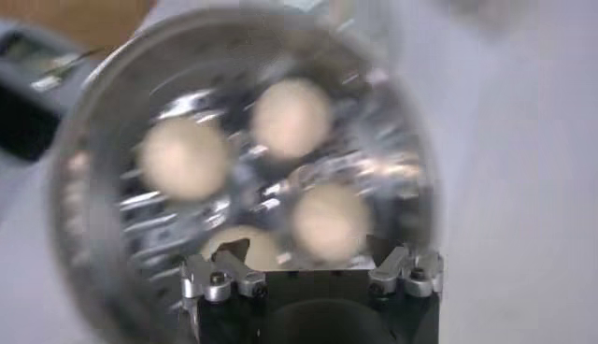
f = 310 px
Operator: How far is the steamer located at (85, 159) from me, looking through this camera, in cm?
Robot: roughly 23.2 cm
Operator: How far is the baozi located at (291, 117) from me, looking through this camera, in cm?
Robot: roughly 29.5 cm
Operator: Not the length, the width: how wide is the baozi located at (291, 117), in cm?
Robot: roughly 8.0 cm
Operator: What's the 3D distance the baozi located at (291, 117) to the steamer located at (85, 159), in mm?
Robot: roughly 173 mm
